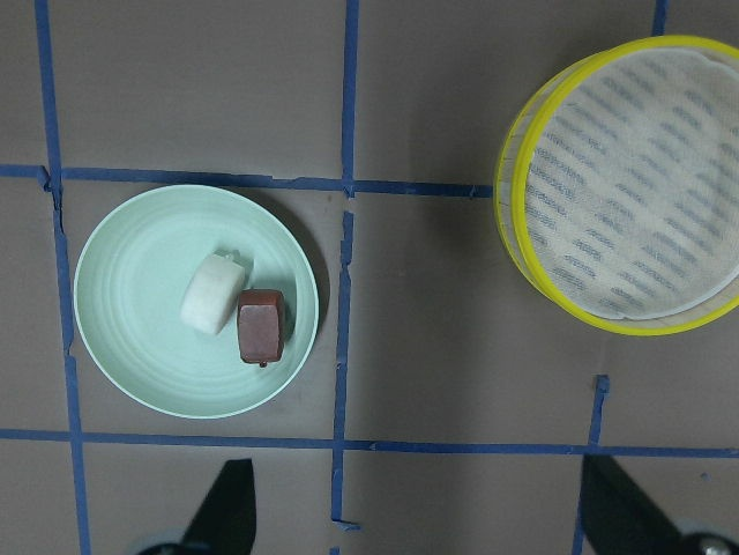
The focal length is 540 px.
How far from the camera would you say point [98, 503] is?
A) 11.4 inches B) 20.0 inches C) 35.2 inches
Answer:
B
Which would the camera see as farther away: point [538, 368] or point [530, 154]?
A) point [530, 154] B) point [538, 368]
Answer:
B
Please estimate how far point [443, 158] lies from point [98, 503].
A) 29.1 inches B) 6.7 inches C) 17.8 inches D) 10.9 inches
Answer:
C
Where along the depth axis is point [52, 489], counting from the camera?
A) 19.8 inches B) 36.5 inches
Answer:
A
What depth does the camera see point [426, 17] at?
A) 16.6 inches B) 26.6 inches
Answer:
A
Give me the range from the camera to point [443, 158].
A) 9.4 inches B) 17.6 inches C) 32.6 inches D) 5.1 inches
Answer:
B
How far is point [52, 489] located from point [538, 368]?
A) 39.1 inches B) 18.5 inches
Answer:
B
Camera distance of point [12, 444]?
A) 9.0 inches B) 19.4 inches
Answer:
B
